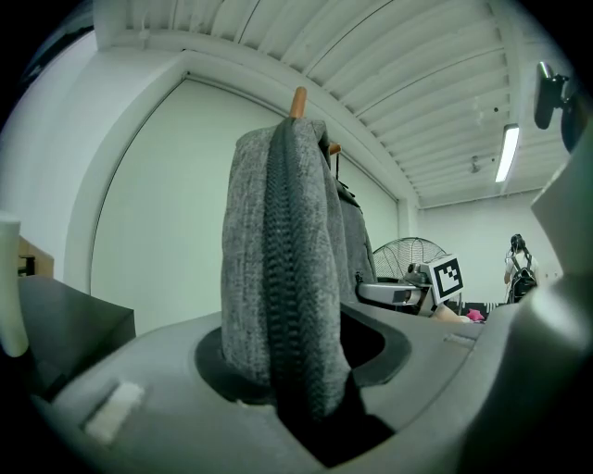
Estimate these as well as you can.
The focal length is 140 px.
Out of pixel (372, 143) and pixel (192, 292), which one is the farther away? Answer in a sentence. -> Measured from the camera, the farther of pixel (372, 143) and pixel (192, 292) is pixel (372, 143).
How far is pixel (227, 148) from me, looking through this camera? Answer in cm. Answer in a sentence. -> The estimated depth of pixel (227, 148) from the camera is 82.8 centimetres.
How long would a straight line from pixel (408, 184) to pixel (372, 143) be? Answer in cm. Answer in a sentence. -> A string stretched from pixel (408, 184) to pixel (372, 143) would measure 126.3 centimetres.
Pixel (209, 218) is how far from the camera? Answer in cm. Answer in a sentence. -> The distance between the lens and pixel (209, 218) is 75.0 centimetres.
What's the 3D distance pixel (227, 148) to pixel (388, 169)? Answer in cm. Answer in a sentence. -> A string stretched from pixel (227, 148) to pixel (388, 169) would measure 206.3 centimetres.
